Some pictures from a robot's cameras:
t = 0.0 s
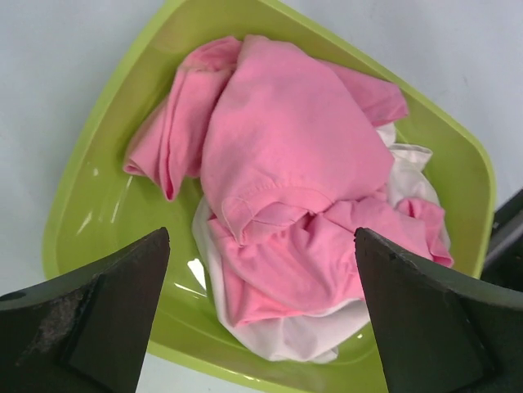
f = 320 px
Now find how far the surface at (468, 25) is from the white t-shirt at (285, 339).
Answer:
Approx. 45.5 centimeters
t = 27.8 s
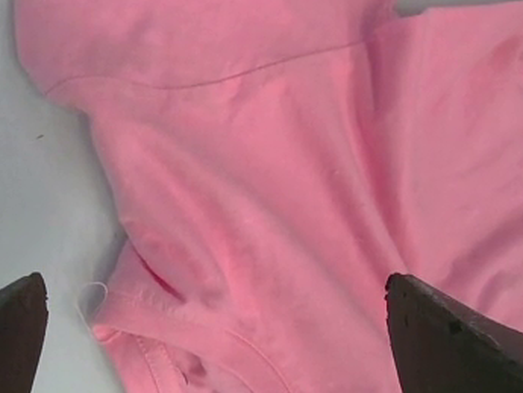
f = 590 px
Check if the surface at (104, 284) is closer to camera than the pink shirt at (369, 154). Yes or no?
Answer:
Yes
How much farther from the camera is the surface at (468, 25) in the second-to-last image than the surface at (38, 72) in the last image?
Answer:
16.5 centimeters
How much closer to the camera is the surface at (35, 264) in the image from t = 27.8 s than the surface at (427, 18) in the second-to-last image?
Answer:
14.5 centimeters
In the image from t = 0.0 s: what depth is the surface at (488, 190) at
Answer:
Approx. 32.1 centimeters
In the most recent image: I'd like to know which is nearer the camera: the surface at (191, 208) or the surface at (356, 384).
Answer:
The surface at (191, 208)
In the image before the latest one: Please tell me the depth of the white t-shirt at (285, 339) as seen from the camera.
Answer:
Approx. 27.9 centimeters
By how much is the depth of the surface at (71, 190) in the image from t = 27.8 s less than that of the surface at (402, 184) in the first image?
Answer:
6.5 centimeters
